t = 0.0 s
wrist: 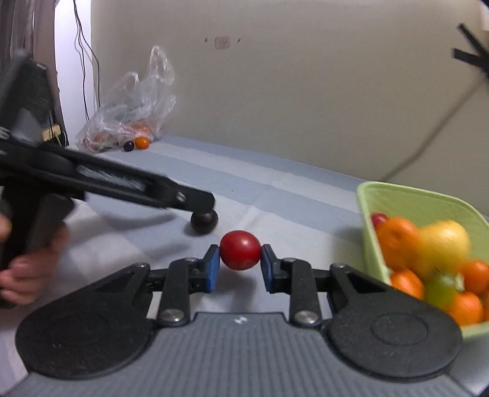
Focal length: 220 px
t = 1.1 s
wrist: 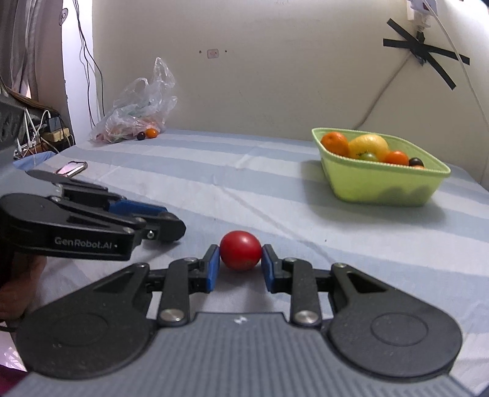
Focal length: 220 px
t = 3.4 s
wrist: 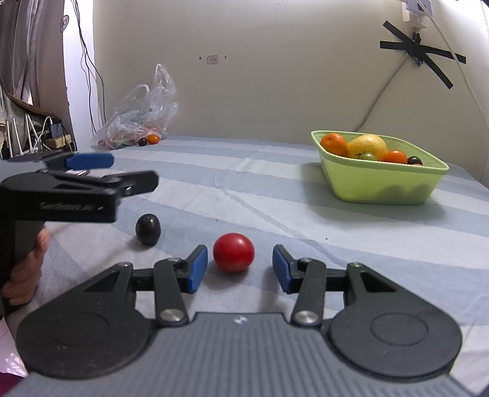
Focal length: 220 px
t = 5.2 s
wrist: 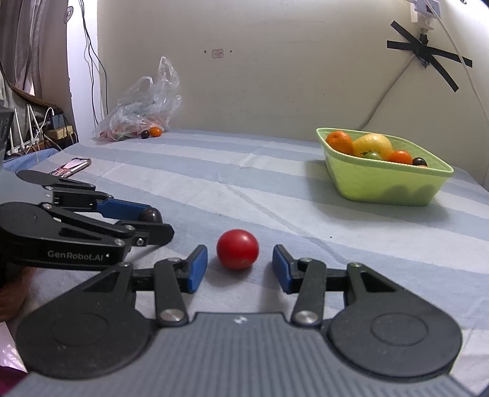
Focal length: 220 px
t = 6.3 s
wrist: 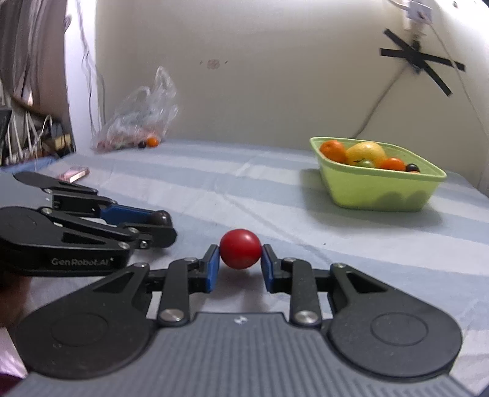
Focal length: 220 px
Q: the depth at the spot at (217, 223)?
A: 22.6 centimeters
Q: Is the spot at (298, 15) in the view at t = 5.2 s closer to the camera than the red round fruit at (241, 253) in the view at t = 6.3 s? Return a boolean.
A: false
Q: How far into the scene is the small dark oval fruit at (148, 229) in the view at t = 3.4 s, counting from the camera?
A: 18.6 centimeters
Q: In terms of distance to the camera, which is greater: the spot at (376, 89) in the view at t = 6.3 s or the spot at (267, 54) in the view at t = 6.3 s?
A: the spot at (267, 54) in the view at t = 6.3 s
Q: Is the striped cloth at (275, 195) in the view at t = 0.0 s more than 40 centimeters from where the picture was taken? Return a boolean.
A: false
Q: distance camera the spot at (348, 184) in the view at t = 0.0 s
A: 32.1 centimeters
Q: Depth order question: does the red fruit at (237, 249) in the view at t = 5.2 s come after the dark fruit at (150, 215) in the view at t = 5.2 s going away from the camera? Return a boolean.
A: false
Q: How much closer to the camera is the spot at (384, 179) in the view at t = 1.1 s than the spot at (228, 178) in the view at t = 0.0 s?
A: 13.4 centimeters
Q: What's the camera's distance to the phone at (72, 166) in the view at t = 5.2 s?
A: 36.5 centimeters
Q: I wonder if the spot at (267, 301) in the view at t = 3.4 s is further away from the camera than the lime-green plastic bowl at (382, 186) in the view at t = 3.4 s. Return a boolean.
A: false
